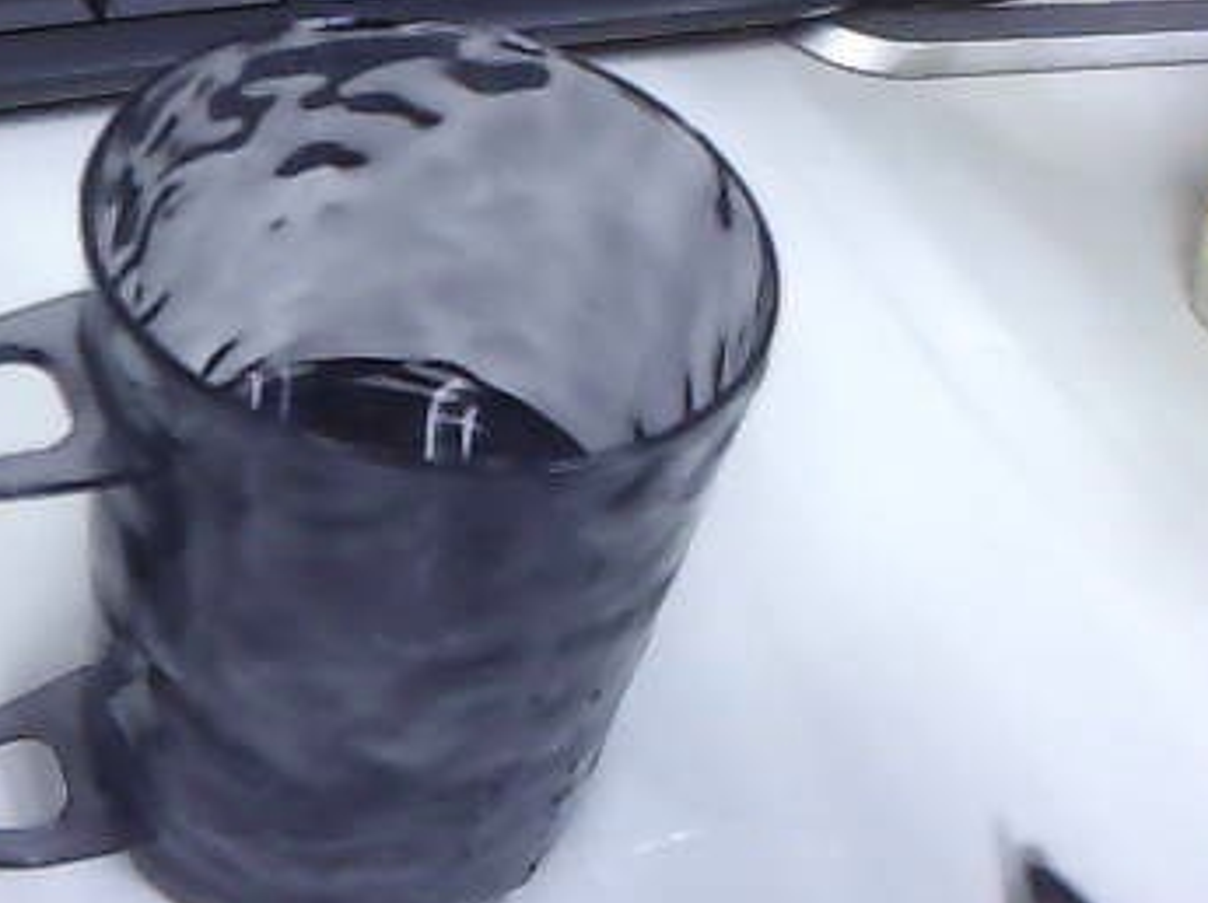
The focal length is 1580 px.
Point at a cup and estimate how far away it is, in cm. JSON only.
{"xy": [404, 509], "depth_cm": 14.8}
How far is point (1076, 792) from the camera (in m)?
0.249
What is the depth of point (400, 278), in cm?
22.1
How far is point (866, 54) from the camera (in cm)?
39.8
